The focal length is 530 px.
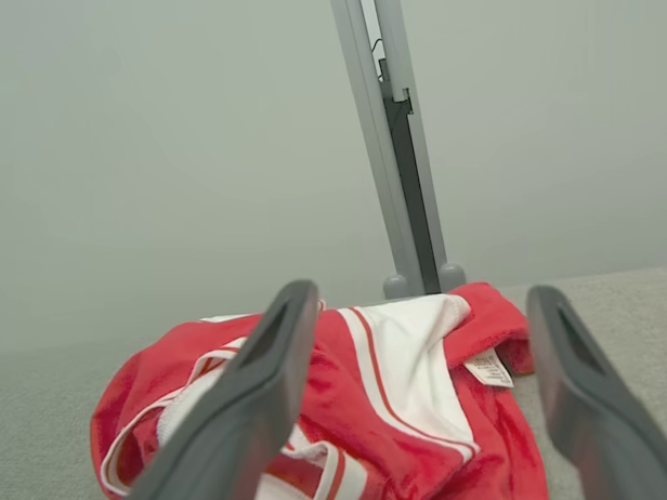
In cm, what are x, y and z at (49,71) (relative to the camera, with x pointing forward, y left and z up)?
(81.7, 37.7, 23.7)

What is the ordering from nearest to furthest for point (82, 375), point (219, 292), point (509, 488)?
point (509, 488), point (82, 375), point (219, 292)

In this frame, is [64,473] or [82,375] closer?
[64,473]

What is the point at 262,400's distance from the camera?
8.0 centimetres

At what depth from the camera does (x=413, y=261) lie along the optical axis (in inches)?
31.63

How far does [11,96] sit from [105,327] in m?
0.365

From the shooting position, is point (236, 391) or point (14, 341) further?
point (14, 341)

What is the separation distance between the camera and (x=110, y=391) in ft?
0.892

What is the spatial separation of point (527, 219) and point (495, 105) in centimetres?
16.3

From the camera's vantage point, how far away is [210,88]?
774mm

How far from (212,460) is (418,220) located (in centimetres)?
74.1

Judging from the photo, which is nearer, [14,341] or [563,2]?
[563,2]

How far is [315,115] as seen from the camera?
753mm

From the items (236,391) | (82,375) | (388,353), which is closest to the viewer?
(236,391)

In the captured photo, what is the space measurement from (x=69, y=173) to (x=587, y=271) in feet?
2.548

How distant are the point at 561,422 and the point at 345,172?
70.5 cm

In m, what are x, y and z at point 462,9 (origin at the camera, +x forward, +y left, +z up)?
(0.667, -0.161, 0.296)

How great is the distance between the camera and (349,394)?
0.720 feet

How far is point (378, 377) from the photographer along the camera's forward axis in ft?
0.838

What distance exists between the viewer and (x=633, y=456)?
0.200ft

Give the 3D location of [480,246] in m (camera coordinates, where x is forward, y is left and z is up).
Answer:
(0.767, -0.218, 0.009)

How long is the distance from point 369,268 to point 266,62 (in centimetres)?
31.1

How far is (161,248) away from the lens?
2.884 ft
